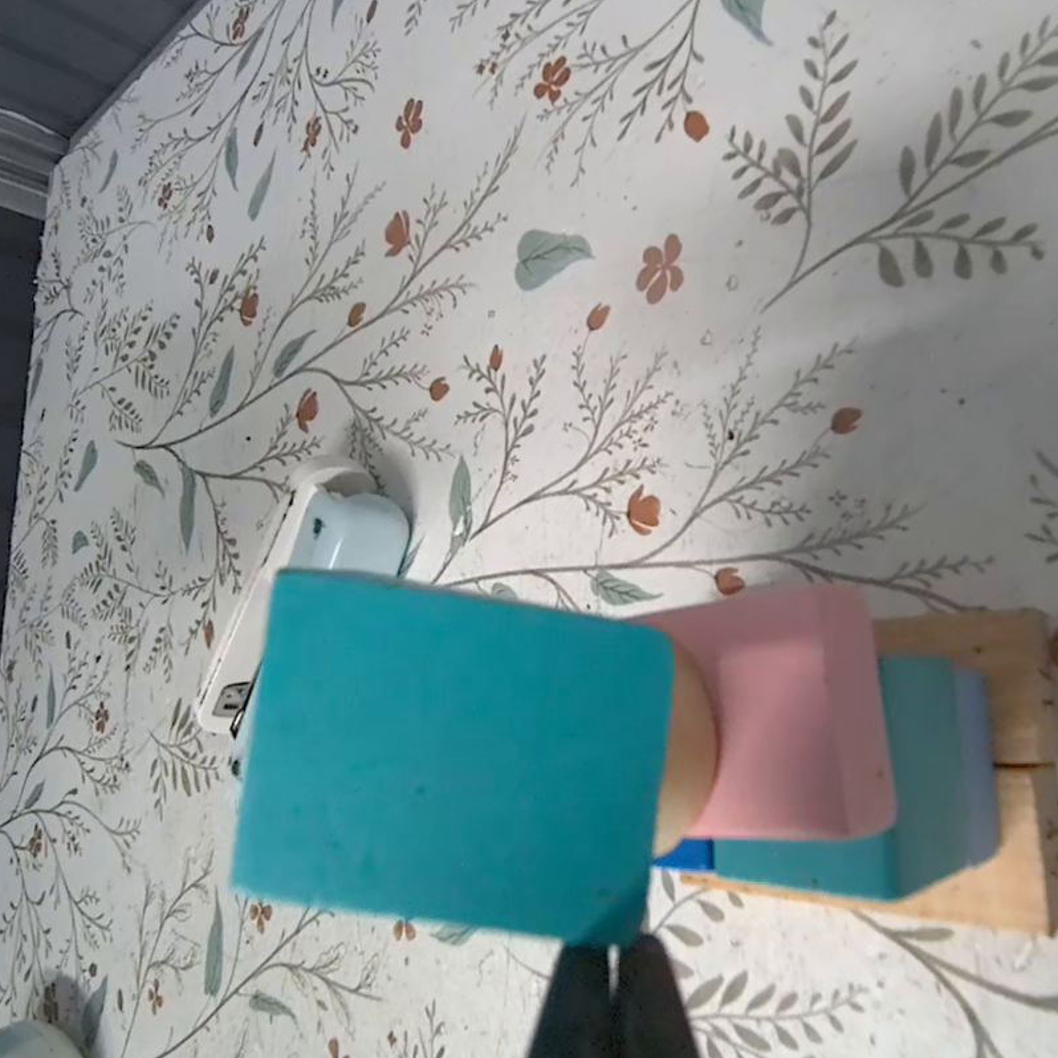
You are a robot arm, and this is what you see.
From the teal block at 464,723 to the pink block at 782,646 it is 5 cm.
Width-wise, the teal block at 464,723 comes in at 4 cm.
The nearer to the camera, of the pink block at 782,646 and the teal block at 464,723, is the teal block.
